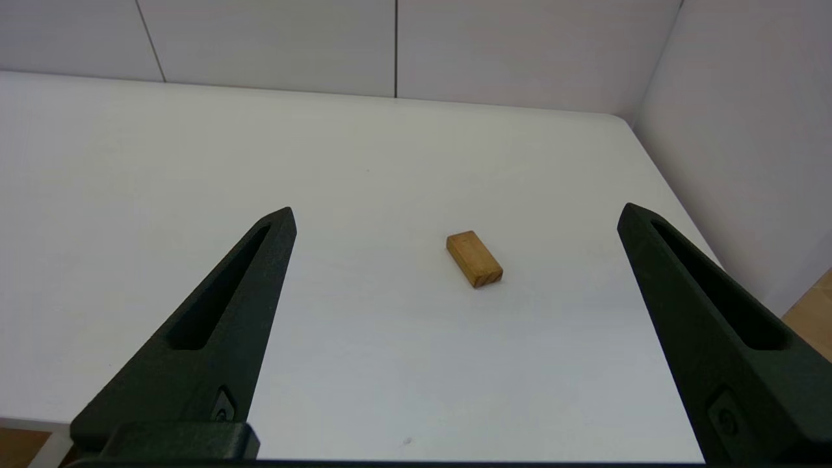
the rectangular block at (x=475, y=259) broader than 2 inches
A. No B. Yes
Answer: A
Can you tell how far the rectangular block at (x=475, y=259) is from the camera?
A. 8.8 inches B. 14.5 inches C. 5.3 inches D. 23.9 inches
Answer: B
